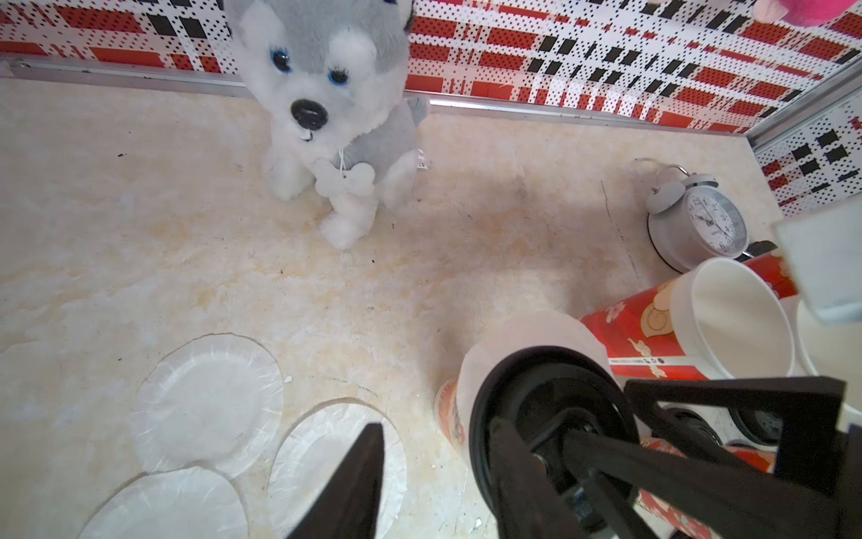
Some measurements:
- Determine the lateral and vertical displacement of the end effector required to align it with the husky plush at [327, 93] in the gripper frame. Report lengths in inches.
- Left 2.7in, up 3.7in
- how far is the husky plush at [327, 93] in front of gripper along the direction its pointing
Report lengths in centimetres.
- 15.7cm
